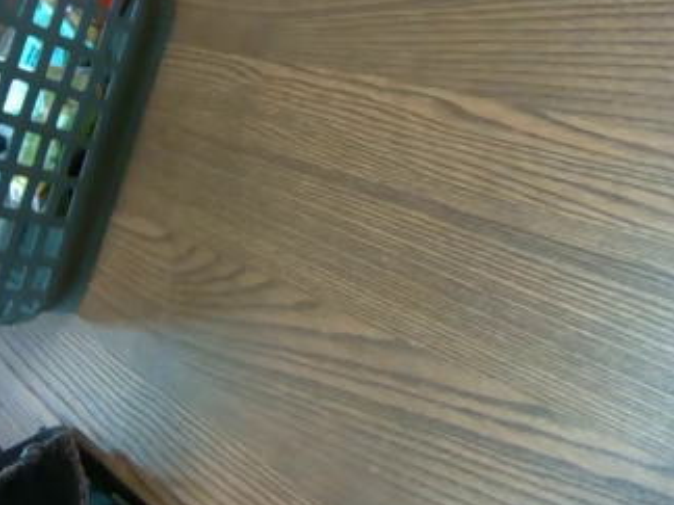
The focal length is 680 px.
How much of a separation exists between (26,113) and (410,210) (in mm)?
326

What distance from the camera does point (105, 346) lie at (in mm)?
628

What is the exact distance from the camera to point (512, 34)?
418mm

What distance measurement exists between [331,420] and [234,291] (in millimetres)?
136

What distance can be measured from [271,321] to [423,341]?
5.17 inches

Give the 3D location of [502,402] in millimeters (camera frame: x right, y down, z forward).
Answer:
(96, 86, 386)

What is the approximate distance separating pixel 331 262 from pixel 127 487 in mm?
264

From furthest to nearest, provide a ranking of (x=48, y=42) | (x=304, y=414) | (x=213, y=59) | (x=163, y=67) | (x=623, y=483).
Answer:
(x=163, y=67) → (x=213, y=59) → (x=48, y=42) → (x=304, y=414) → (x=623, y=483)

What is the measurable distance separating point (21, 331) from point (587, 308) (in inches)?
22.75

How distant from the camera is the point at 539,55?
0.40 metres

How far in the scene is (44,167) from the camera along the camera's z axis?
584mm

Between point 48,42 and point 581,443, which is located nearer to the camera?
point 581,443

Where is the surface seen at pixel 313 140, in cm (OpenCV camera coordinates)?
(-1.7, -8.5, 51.1)

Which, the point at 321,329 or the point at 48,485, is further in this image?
the point at 321,329

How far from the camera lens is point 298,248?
0.50 metres

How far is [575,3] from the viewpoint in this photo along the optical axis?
15.52 inches

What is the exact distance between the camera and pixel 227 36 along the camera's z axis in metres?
0.59

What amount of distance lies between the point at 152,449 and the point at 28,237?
0.677ft

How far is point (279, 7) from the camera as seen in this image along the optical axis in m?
0.56

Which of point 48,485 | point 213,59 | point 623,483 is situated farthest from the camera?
point 213,59

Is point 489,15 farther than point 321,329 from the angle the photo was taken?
No

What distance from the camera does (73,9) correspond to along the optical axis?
56.3cm

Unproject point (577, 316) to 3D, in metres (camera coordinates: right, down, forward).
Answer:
(0.134, 0.036, 0.366)
